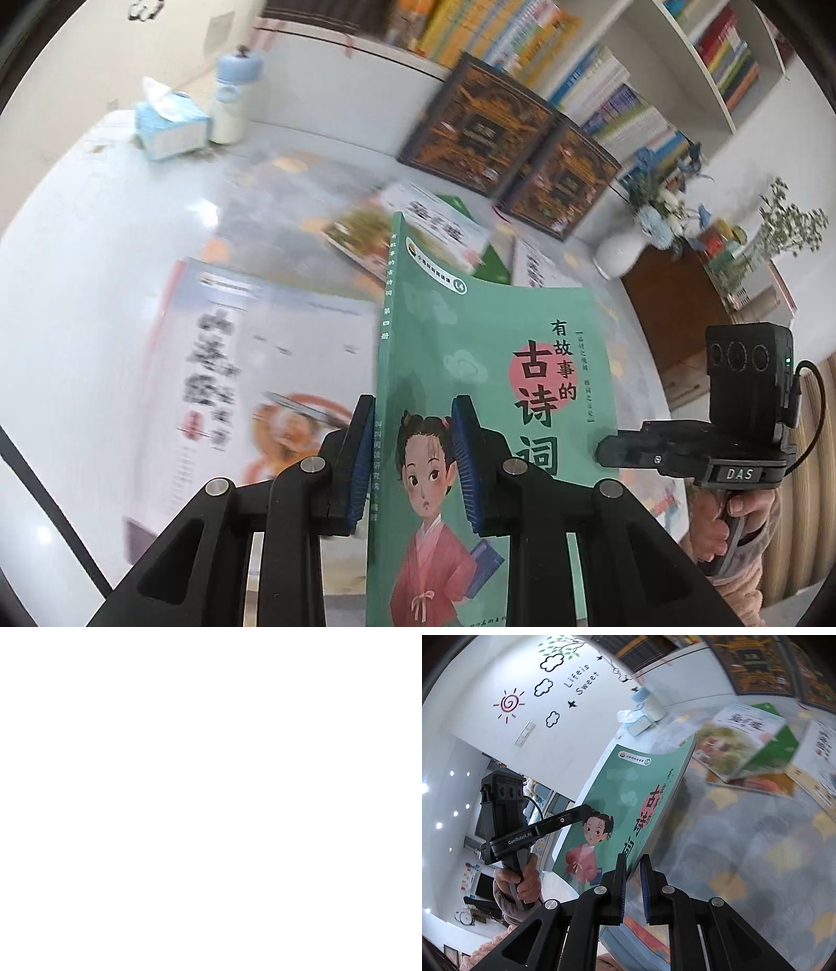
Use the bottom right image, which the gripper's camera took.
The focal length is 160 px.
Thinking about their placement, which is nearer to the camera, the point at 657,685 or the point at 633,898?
the point at 633,898

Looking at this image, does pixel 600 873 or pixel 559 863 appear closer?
pixel 600 873

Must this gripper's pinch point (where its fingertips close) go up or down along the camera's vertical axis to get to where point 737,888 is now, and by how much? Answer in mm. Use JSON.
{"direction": "down", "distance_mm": 61}

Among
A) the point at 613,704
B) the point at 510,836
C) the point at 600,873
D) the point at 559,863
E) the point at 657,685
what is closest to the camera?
the point at 510,836

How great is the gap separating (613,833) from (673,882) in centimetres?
13.7

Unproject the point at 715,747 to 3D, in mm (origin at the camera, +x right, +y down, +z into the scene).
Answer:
(171, -145, 268)

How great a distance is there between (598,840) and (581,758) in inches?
60.37

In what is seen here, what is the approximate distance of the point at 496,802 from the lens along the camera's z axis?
0.146m

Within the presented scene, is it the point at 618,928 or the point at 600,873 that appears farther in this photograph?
the point at 618,928

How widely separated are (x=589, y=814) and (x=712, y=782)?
221 millimetres

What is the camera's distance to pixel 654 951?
7.91 inches

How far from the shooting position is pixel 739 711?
0.251 m

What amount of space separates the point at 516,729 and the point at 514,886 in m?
1.554

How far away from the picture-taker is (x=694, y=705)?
0.403m

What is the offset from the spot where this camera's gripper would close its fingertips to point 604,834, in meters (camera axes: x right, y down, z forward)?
(-0.036, -0.015, 0.072)

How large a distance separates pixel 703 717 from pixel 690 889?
43.6cm

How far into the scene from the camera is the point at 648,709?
46.9 cm

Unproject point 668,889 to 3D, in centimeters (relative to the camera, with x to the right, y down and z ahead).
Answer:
(2.0, 3.8, 7.7)

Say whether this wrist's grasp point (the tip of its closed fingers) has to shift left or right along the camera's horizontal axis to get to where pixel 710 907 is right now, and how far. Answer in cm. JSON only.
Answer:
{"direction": "right", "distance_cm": 3.8}

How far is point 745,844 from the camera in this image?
18.6 cm

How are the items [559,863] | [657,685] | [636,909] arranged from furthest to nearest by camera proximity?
[657,685] > [636,909] > [559,863]

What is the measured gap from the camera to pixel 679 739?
0.378 m

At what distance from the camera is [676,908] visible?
0.063 meters

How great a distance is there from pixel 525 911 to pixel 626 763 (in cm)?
28.7

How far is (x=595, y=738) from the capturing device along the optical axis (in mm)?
1525

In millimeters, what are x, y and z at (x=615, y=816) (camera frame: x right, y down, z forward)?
(-20, -2, 199)

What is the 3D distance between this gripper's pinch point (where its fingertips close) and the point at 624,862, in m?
0.023
